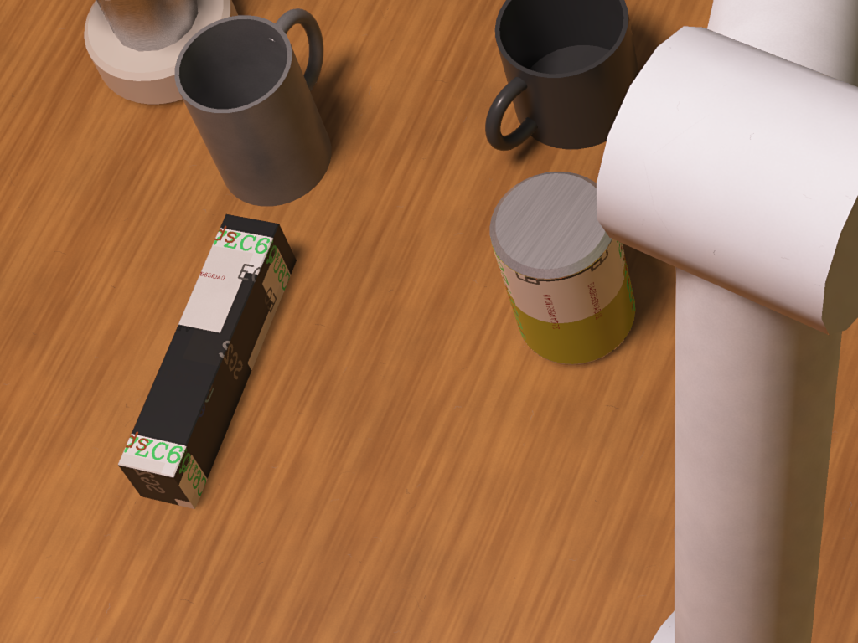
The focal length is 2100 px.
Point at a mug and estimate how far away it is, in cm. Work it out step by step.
Position in the image: (268, 130)
Endpoints: (243, 15), (266, 206)
Span in the image = √((266 − 243)² + (206 − 15)²) = 192 px
Actual span ≈ 12.9 cm
Distance from the camera = focal length × actual span ÷ span in the image = 2100 × 12.9 ÷ 192 = 141.1 cm
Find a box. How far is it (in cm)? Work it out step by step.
Position in the image: (209, 362)
Endpoints: (151, 498), (265, 221)
Span in the image = √((265 − 151)² + (498 − 221)²) = 300 px
Actual span ≈ 19.0 cm
Distance from the camera = focal length × actual span ÷ span in the image = 2100 × 19.0 ÷ 300 = 133.0 cm
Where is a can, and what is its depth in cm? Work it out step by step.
Position in the image: (562, 269)
Endpoints: (505, 287), (622, 249)
Span in the image = √((622 − 505)² + (287 − 249)²) = 123 px
Actual span ≈ 7.2 cm
Distance from the camera = focal length × actual span ÷ span in the image = 2100 × 7.2 ÷ 123 = 122.9 cm
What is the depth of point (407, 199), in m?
1.379
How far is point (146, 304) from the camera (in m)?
1.378
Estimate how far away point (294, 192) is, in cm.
139.0
